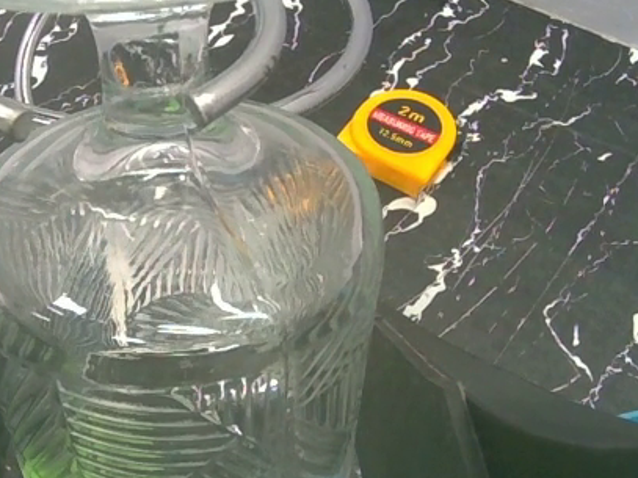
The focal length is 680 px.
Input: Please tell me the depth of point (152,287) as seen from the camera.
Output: 4.0 inches
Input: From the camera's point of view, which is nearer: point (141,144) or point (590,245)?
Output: point (141,144)
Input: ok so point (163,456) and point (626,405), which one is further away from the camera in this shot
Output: point (626,405)
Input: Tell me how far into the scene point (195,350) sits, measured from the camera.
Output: 4.0 inches
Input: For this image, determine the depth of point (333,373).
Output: 4.7 inches
